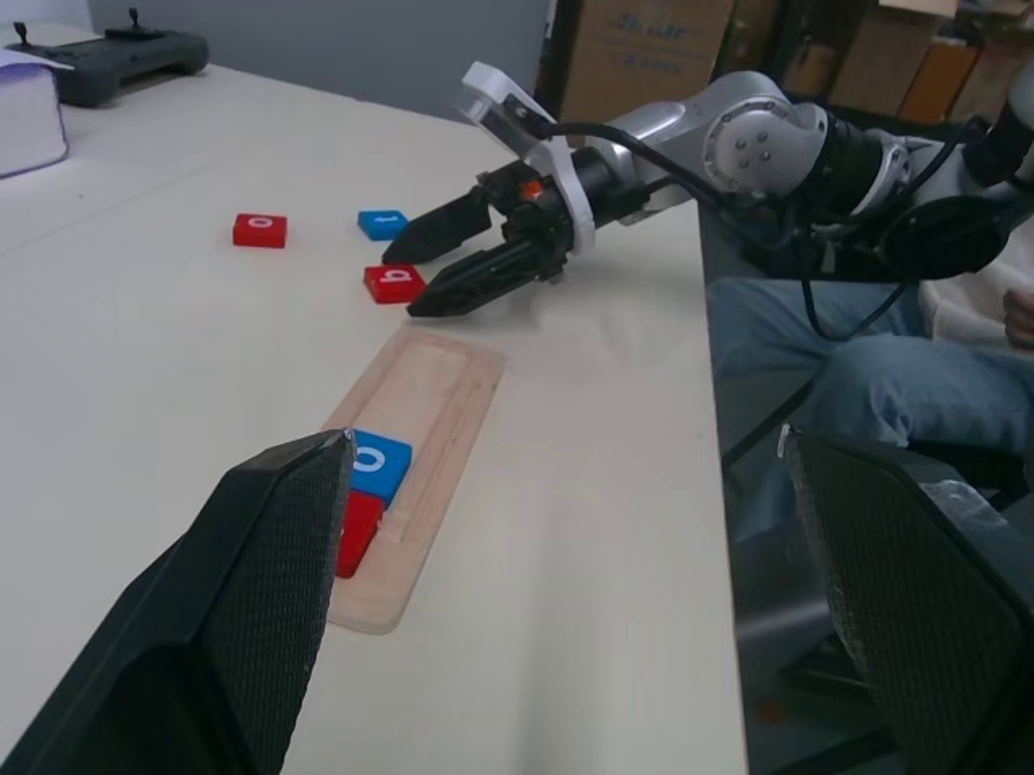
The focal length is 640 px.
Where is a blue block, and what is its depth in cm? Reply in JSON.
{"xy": [382, 459], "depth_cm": 22.2}
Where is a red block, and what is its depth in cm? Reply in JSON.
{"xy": [252, 230], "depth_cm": 34.8}
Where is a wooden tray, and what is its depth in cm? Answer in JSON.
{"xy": [425, 391], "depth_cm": 27.1}
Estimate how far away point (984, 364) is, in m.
0.857
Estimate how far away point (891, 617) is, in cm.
7.4
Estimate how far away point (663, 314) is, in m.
0.371
